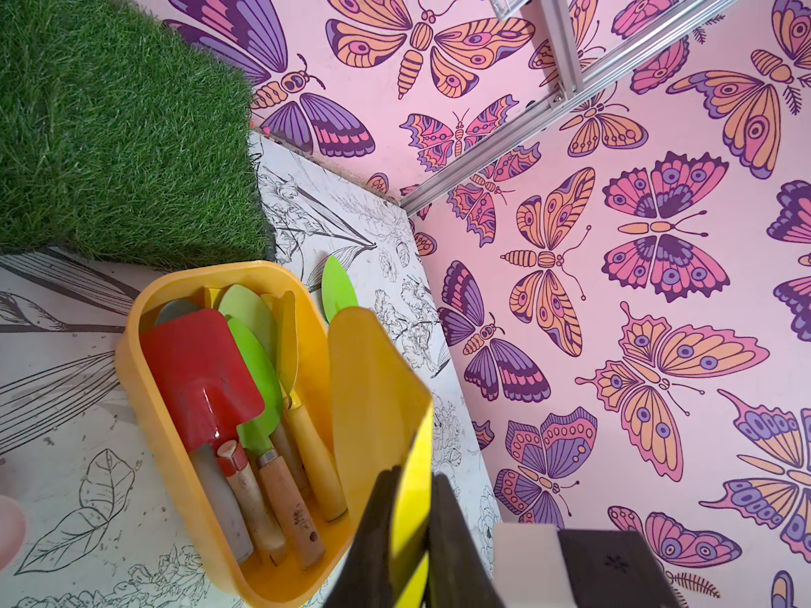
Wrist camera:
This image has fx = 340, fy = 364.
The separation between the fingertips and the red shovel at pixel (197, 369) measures 22 cm.
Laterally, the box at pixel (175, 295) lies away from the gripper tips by 19 cm left.
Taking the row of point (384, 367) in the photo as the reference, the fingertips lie below it.
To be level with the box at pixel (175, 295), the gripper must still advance 18 cm.
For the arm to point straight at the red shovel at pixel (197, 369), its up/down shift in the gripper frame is 7 cm down.
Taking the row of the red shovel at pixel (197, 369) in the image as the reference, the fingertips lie below it.
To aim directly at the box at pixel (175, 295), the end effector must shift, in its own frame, down.
